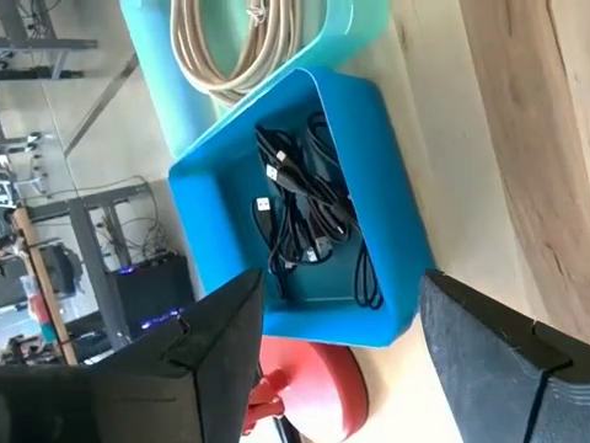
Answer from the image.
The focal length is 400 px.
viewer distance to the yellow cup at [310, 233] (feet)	not in view
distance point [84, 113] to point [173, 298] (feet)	6.8
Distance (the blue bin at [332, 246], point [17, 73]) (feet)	12.2
